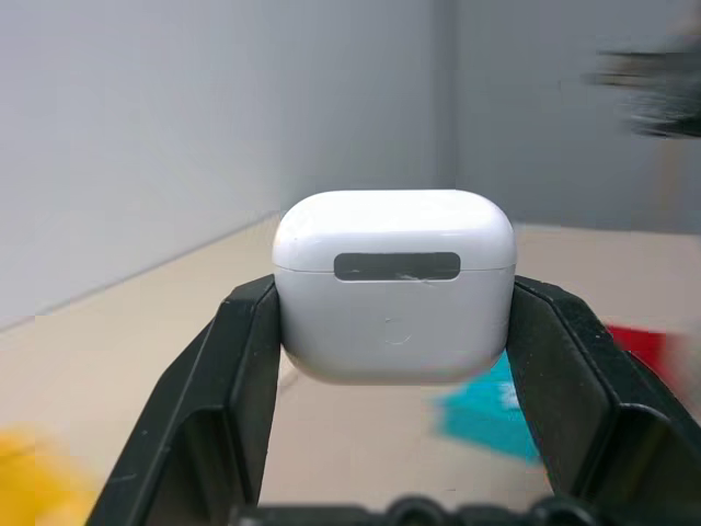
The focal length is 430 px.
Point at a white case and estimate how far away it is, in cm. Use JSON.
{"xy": [394, 283], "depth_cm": 8.3}
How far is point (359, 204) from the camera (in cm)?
8.5
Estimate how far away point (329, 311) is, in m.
0.085
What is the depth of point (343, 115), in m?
0.926
